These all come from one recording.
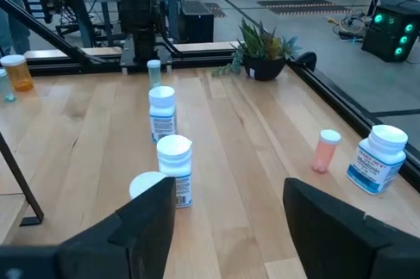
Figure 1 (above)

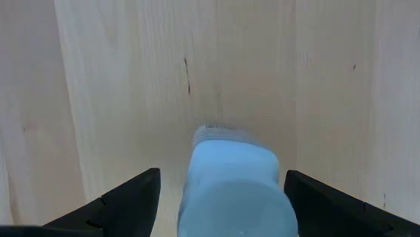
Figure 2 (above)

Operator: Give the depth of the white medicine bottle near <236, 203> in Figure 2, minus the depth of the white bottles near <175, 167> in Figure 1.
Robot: -0.243 m
